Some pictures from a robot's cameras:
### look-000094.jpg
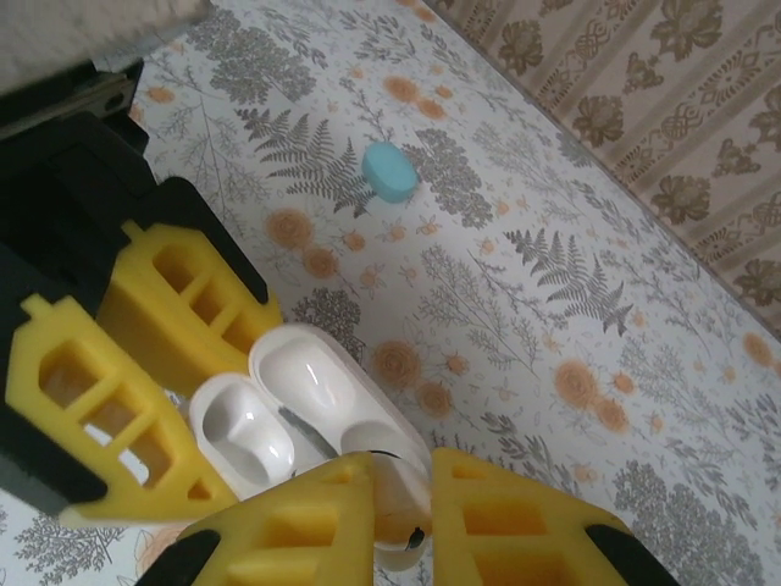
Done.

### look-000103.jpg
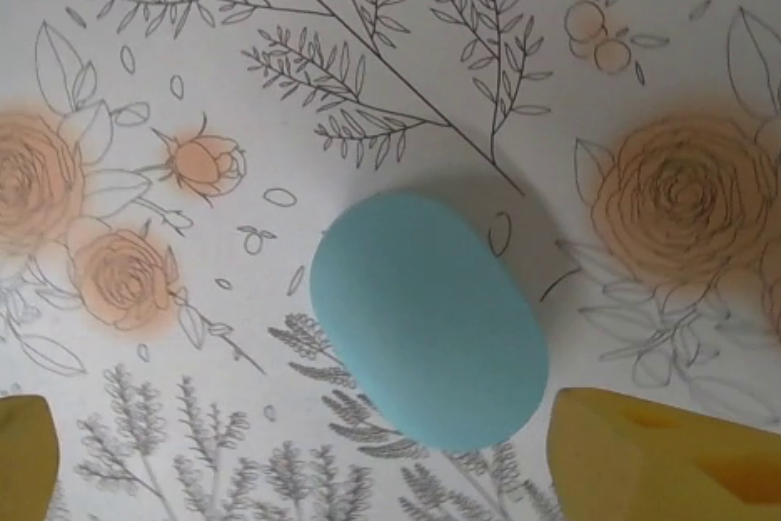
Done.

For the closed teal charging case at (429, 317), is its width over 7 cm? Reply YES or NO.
NO
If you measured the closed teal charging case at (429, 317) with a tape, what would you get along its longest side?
5.9 cm
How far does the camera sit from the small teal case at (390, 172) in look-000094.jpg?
44.4 cm
